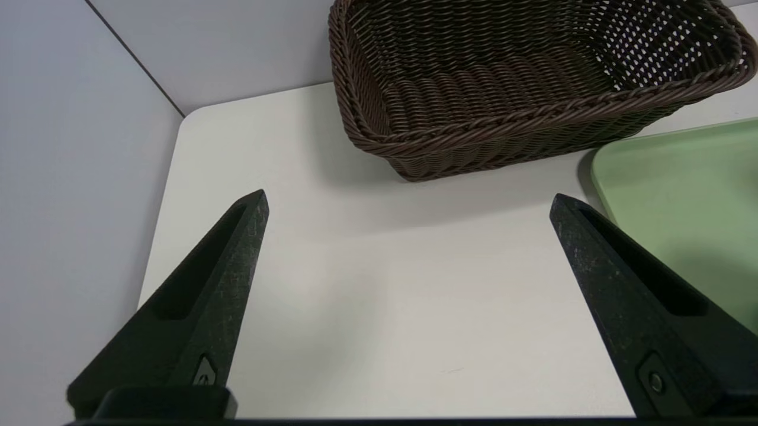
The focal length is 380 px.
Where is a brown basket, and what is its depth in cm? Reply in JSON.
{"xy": [485, 84], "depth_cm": 40.5}
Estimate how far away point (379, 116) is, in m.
0.377
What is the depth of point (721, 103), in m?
0.362
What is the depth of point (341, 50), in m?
0.327
